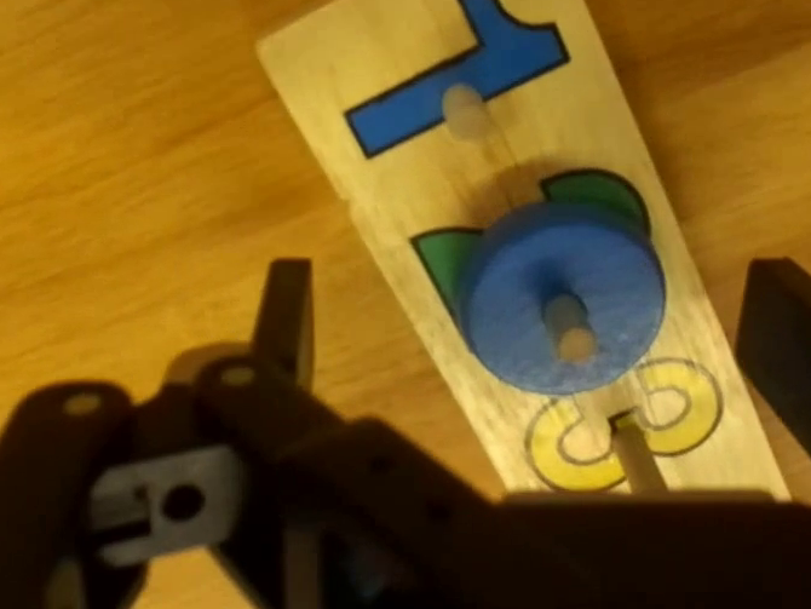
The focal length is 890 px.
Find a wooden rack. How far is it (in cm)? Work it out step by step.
Position in the image: (588, 134)
Endpoints: (410, 319), (665, 192)
Span in pixels = sqrt((665 - 410)^2 + (319 - 192)^2) = 285 px
True span ≈ 5.6 cm
Distance from the camera = focal length * true span / span in pixels = 890 * 5.6 / 285 = 17.5 cm
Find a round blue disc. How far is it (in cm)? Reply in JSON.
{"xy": [513, 316], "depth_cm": 16.3}
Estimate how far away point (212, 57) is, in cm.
16.4
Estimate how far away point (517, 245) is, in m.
0.158
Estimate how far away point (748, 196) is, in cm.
17.9
